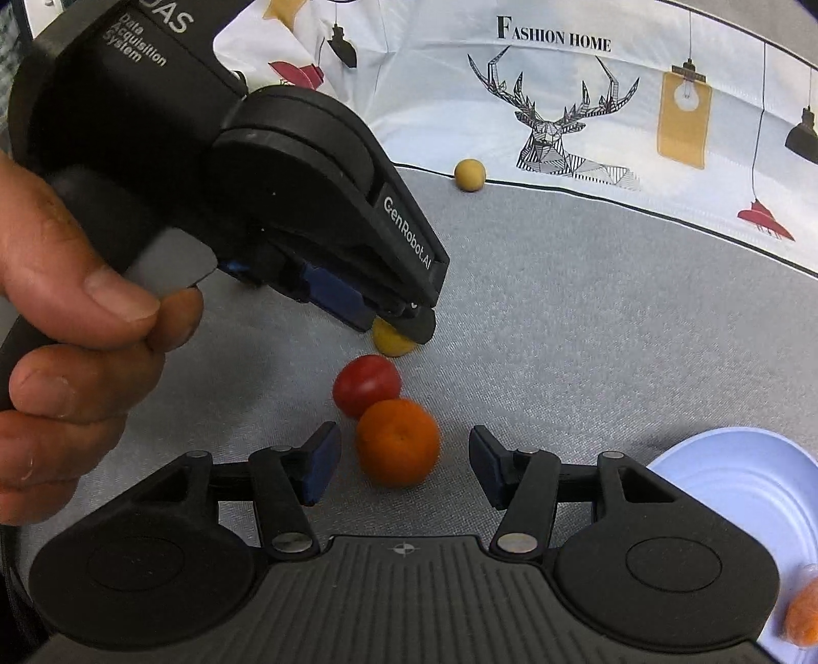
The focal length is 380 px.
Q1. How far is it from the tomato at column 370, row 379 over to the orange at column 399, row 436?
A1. Looks like 0.044 metres.

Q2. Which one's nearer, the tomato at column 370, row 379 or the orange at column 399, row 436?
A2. Should be the orange.

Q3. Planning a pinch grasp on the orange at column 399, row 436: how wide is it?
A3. 0.033 metres or so.

